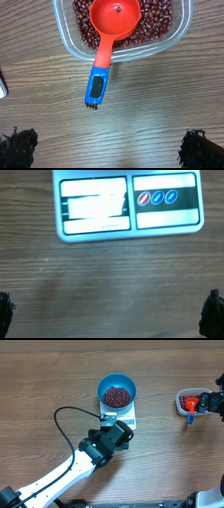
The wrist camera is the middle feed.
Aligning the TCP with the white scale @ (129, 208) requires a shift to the right.
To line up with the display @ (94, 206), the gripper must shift left.
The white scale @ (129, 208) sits 206 millimeters from the camera.
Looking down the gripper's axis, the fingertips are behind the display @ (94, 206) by 124 millimeters.
